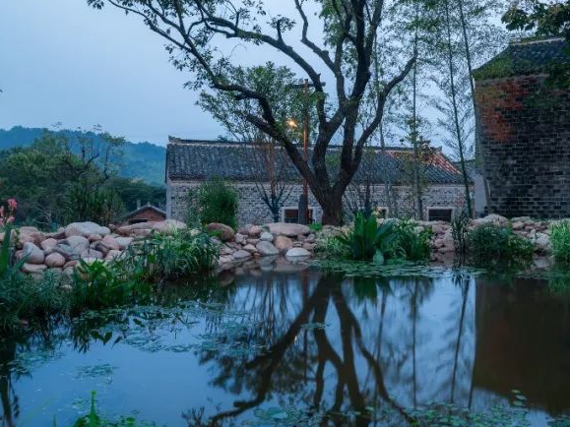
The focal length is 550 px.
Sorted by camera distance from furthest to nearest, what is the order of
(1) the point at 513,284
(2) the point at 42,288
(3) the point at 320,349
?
(1) the point at 513,284 > (2) the point at 42,288 > (3) the point at 320,349

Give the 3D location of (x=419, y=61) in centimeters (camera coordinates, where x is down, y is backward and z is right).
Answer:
(-343, -1201, 305)

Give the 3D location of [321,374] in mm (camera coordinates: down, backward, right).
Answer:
(842, -2898, 197)

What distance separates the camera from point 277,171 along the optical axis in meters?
18.0

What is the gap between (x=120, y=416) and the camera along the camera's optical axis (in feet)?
7.67

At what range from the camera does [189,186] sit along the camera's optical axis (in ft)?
63.3

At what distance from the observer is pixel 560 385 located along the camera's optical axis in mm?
2610

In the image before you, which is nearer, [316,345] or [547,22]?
[316,345]

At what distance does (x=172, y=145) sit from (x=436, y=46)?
12069mm

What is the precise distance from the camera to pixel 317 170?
10.2 meters

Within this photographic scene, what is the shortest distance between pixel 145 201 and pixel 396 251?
75.8 feet

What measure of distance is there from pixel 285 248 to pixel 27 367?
555cm

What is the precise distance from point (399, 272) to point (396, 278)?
1.34 ft

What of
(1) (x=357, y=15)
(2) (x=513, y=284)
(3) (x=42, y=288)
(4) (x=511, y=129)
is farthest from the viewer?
(4) (x=511, y=129)

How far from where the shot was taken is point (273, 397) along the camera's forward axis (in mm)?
2563

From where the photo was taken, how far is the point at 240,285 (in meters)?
5.69

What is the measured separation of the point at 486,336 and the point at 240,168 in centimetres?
1689

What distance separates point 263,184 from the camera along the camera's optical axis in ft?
61.8

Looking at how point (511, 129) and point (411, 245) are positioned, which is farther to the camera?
point (511, 129)

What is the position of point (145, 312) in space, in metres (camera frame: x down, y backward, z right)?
(0.75, -4.34, -1.06)

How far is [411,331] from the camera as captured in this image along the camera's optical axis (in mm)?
3804

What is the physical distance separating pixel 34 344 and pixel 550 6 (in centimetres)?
988

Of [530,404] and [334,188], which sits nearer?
[530,404]
